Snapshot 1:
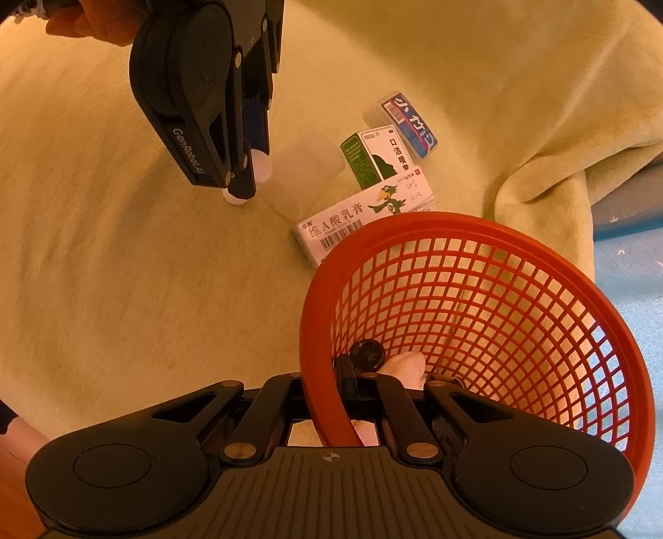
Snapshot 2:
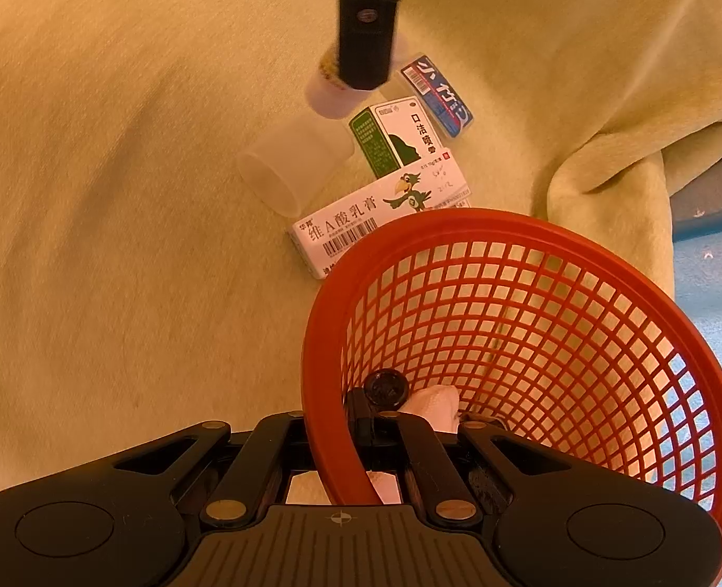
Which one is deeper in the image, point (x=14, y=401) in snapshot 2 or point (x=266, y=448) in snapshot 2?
Point (x=14, y=401) in snapshot 2
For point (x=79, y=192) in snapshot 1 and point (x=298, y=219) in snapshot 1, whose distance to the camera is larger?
Point (x=298, y=219) in snapshot 1
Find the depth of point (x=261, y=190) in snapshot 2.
26.4 centimeters
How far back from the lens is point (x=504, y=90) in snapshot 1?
32.2 centimeters
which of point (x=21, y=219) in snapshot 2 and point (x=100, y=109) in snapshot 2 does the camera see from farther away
Point (x=100, y=109) in snapshot 2
